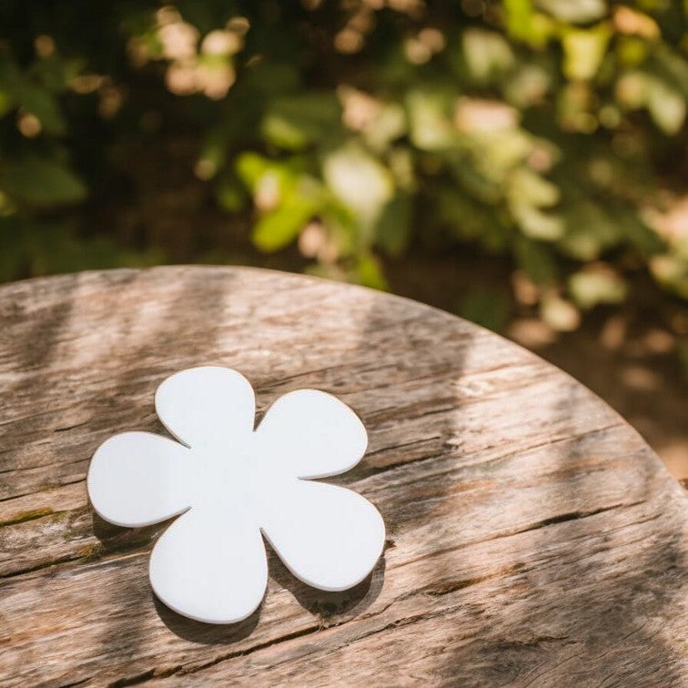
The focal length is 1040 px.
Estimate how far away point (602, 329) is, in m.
0.82
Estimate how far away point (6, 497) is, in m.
0.35
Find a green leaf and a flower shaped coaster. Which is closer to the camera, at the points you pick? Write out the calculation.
Green leaf: at (359, 182), depth ≈ 62.6 cm
Flower shaped coaster: at (238, 492), depth ≈ 34.8 cm
Depths: 34.8 < 62.6
Closer: flower shaped coaster
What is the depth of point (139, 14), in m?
0.59
